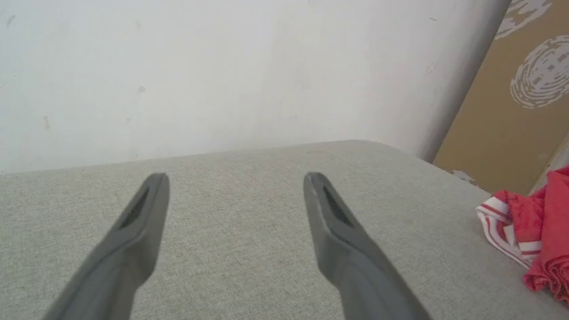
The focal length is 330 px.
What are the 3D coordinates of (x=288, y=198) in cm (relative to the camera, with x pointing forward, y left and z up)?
(32.0, -0.3, -3.8)

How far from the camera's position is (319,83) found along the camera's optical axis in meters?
0.677

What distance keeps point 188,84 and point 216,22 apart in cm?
10.3

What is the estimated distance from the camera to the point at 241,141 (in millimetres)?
626

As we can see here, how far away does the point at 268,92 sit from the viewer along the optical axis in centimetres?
60.9

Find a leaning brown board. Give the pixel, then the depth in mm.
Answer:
(567,34), 736 mm

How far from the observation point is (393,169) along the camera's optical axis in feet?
1.570

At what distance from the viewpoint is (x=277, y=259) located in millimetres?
237

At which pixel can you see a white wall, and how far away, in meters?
(121,22), 0.408 meters

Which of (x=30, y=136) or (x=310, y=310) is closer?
(x=310, y=310)

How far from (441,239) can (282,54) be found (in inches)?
15.69

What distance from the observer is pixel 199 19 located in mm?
470

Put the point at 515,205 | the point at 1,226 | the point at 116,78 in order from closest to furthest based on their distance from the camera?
the point at 1,226
the point at 515,205
the point at 116,78

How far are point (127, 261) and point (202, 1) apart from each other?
47.0 cm

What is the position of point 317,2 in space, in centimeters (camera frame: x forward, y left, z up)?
(58.2, -5.7, 27.5)

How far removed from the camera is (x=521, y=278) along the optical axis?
318 millimetres

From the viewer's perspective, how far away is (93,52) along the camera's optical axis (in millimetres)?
404

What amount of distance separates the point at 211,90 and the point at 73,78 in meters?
0.205

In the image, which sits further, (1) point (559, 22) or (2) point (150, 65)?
(1) point (559, 22)
